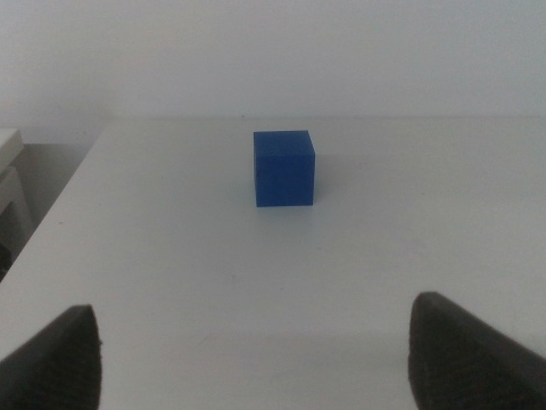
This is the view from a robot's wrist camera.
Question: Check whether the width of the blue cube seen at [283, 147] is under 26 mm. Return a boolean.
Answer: False

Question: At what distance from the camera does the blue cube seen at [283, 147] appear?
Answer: About 43.7 cm.

